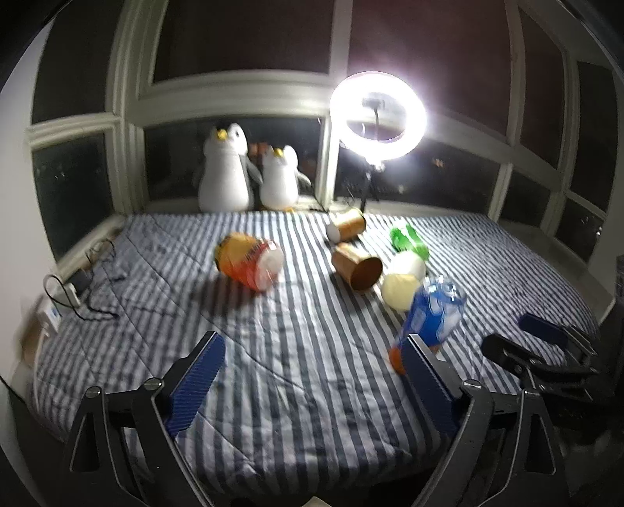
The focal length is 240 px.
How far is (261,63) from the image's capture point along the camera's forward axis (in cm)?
54.3

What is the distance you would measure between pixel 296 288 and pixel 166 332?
0.774 feet

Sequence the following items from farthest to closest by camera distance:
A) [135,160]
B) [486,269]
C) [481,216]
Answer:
[481,216], [135,160], [486,269]

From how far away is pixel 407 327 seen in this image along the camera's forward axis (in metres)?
0.27

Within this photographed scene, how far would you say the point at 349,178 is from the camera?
824mm

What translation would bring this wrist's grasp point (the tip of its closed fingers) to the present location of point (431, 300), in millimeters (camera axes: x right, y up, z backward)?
(129, -3, -105)

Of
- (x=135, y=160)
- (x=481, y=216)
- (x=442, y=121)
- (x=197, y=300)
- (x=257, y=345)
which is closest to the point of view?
(x=257, y=345)

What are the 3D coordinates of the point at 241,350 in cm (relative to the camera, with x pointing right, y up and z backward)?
(-9.7, -11.5, -30.2)

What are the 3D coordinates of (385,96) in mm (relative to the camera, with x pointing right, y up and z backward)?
(230, 538, -596)

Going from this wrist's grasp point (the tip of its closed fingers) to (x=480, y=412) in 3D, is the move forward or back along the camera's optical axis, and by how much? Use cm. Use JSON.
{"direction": "back", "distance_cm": 7.9}

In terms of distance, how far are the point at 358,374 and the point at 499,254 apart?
0.66 meters

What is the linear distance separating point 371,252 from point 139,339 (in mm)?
512

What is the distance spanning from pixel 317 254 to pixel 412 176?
2.037 feet

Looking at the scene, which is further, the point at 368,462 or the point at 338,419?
the point at 338,419

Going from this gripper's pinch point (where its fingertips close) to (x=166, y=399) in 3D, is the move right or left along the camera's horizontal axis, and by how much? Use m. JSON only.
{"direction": "left", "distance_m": 0.051}

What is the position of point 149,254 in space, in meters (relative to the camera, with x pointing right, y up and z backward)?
(-0.383, 0.026, -0.469)

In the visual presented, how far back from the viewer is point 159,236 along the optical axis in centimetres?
54.1

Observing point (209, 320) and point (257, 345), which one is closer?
point (257, 345)

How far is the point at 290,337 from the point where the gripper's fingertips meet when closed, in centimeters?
21.2

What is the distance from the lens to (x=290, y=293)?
0.41m

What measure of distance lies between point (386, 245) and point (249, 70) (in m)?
0.69

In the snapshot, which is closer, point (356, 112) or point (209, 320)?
point (209, 320)

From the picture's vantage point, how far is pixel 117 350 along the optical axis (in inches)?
9.98

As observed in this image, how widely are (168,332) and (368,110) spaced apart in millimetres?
786

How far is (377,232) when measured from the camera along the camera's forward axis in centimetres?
66.4

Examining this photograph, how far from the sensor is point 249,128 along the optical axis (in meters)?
0.69

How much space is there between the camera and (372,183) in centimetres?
87.3
